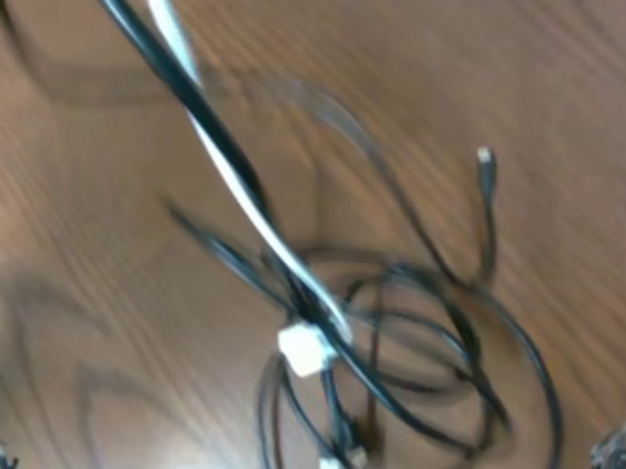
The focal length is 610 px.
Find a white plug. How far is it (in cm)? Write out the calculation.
Position in the image: (306, 353)
Endpoints: (290, 325), (320, 371)
Size in pixels = √((320 - 290)² + (371 - 325)²) = 55 px
Actual size ≈ 3.5 cm
Depth = focal length × actual size / size in pixels = 610 × 3.5 / 55 = 38.8 cm
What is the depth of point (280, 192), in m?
0.434
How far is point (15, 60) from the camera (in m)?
0.503
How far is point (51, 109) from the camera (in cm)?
48.4
